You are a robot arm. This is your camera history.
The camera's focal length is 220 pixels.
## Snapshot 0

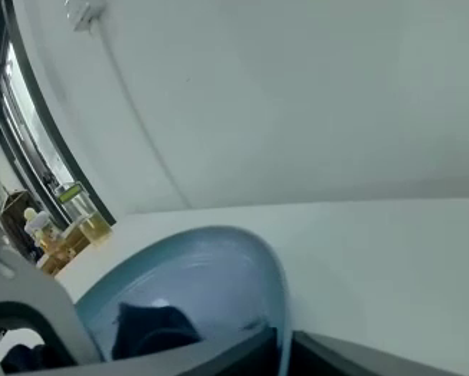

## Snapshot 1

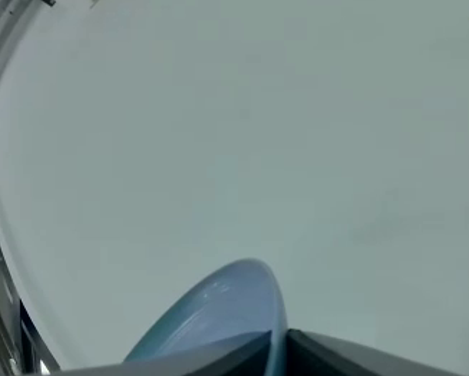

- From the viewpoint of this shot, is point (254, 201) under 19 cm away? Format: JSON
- {"answer": false}
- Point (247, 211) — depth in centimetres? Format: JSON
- {"answer_cm": 34.3}
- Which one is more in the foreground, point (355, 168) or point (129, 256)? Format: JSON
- {"answer": "point (355, 168)"}
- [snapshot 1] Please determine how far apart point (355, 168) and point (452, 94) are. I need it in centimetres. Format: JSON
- {"answer_cm": 23.0}
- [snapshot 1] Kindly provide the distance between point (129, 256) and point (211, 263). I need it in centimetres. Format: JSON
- {"answer_cm": 19.8}
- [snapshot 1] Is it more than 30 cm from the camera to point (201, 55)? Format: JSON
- {"answer": true}
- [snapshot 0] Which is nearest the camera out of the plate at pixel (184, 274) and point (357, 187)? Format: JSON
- {"answer": "plate at pixel (184, 274)"}
